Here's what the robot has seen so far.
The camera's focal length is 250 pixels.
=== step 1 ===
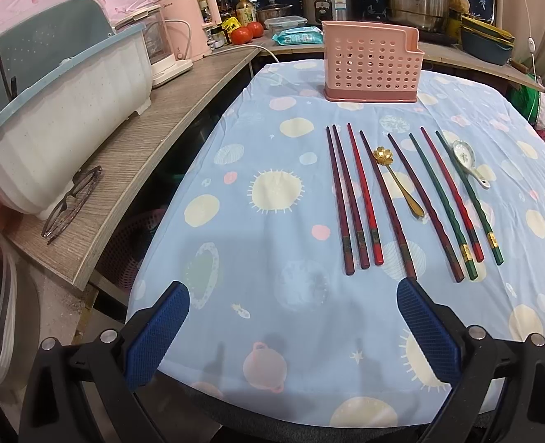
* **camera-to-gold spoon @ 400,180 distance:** 0.278 m
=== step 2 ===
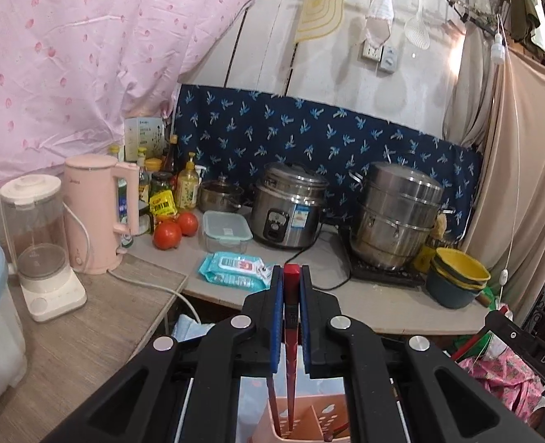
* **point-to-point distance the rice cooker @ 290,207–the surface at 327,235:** 0.346 m
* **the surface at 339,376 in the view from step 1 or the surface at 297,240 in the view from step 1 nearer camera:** the surface at 339,376 in the view from step 1
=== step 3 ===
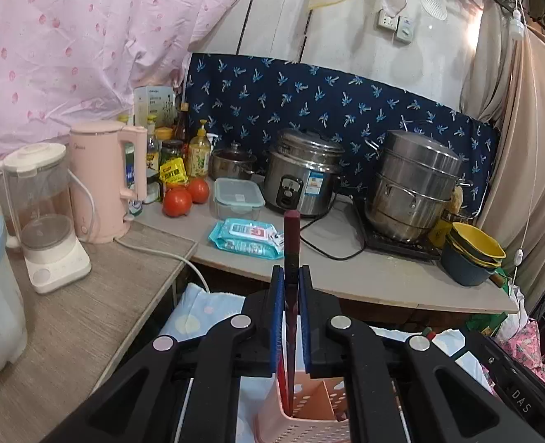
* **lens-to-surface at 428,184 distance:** 0.616 m
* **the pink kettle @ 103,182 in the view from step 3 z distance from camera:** 0.416 m
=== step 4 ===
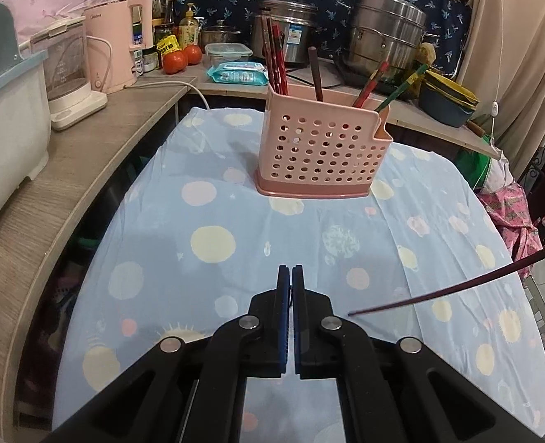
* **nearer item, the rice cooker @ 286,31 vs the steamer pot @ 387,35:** the steamer pot
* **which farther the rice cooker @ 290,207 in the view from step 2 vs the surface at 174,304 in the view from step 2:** the rice cooker @ 290,207 in the view from step 2
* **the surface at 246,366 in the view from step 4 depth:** 0.066 m
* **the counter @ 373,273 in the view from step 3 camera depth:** 0.633 m
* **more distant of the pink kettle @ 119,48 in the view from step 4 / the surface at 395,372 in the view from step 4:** the pink kettle @ 119,48 in the view from step 4
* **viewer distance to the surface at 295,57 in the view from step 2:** 0.963 m
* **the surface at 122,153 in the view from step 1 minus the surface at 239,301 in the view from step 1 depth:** 0.117 m
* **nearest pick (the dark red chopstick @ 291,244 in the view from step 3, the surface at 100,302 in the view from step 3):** the dark red chopstick @ 291,244 in the view from step 3
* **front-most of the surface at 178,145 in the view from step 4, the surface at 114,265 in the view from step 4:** the surface at 114,265 in the view from step 4
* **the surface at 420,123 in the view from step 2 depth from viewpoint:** 1.002 m
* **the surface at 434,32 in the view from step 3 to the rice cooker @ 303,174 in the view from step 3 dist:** 0.975 m
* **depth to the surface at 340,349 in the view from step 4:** 0.067 m
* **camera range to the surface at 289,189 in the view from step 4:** 0.354 m
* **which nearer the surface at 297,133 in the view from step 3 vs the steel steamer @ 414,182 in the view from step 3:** the steel steamer @ 414,182 in the view from step 3
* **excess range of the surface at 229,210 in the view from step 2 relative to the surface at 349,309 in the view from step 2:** 0.365 m
